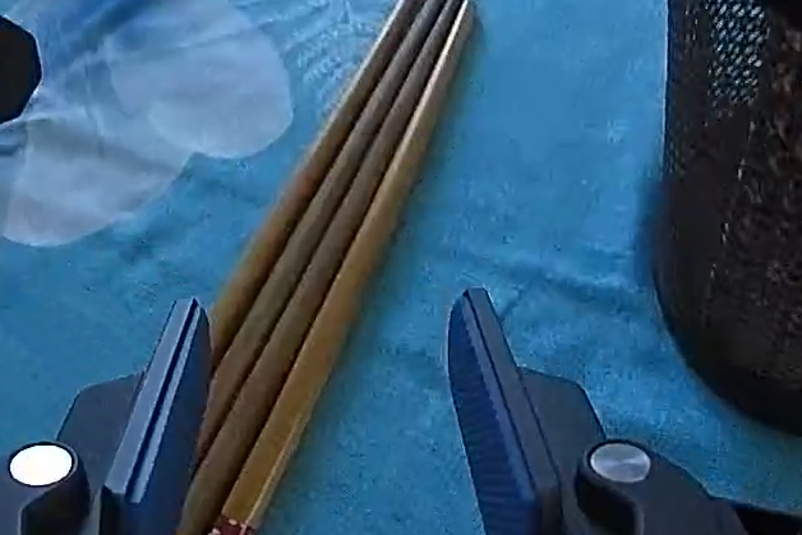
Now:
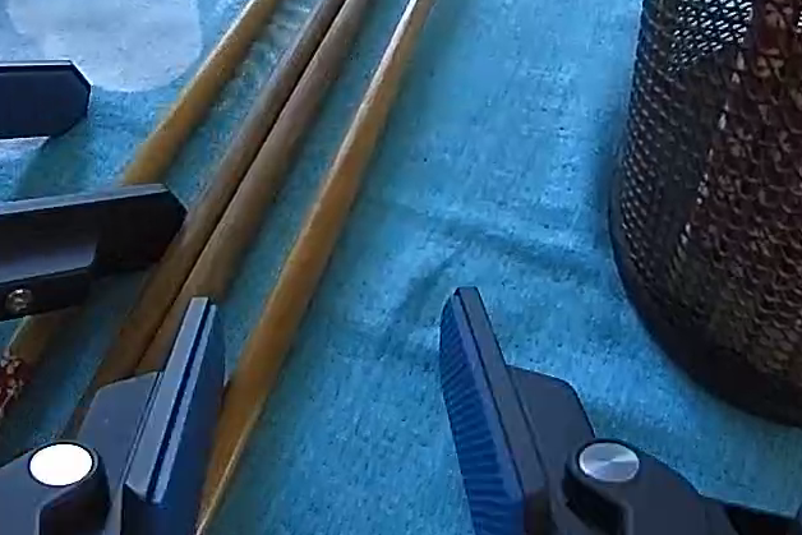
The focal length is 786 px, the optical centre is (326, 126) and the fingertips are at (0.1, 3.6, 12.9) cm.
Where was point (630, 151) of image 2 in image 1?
[665, 199]
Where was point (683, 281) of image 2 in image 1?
[712, 311]
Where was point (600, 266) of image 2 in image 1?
[646, 302]
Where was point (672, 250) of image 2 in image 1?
[702, 285]
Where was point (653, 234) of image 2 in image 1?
[686, 271]
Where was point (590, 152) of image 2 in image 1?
[639, 202]
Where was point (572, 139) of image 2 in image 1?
[624, 190]
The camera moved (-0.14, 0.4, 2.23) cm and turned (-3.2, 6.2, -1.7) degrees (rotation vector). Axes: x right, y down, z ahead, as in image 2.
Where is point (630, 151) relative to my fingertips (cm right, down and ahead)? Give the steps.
Match in image 1: (665, 199)
Lens distortion: too large to triangulate
Depth ≈ 12.5 cm
Right of the camera ≈ 5.1 cm
Down from the camera ≈ 0.4 cm
From the fingertips = (right, down, depth) − fingertips = (5.1, 0.4, 12.5) − (0.1, 3.6, 12.9) = (5.0, -3.2, -0.4) cm
If I closed now, would that point be between the fingertips? no
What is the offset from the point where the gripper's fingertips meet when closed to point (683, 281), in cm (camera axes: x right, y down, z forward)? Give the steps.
Match in image 1: (712, 311)
Lens distortion: too large to triangulate
Depth ≈ 11.1 cm
Right of the camera ≈ 5.5 cm
Down from the camera ≈ 2.4 cm
From the fingertips = (right, down, depth) − fingertips = (5.5, 2.4, 11.1) − (0.1, 3.6, 12.9) = (5.4, -1.2, -1.8) cm
If I closed now, would that point be between the fingertips? no
